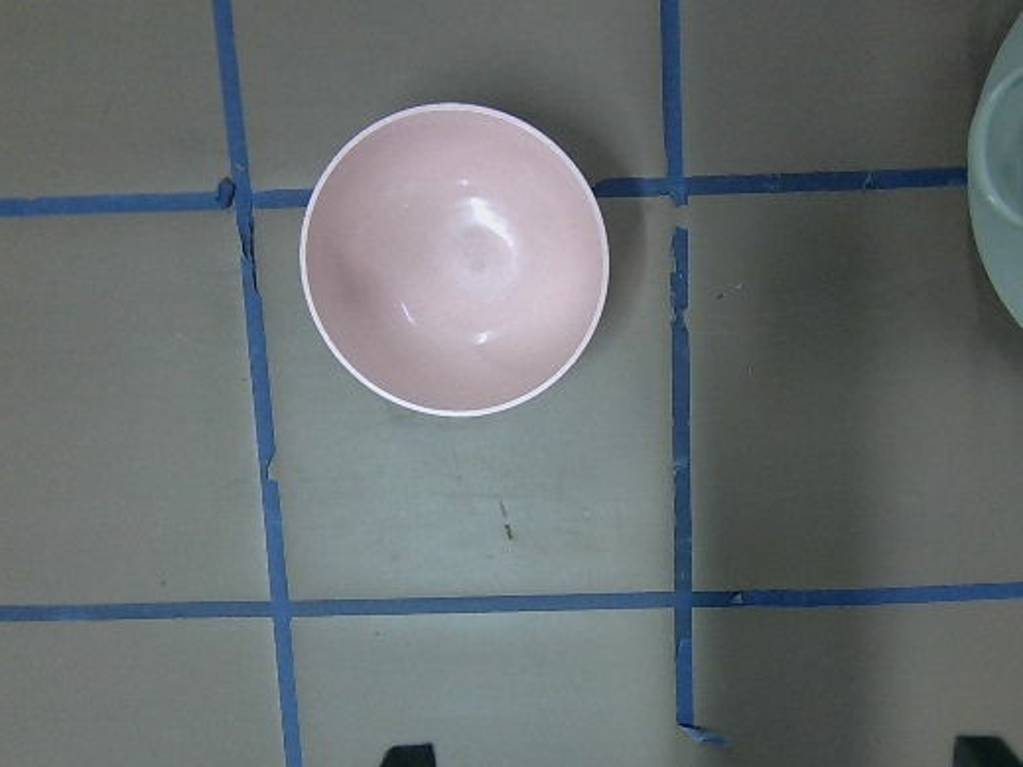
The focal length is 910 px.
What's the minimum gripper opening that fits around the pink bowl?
Approx. 14.8 centimetres
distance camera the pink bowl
Approx. 49.5 centimetres
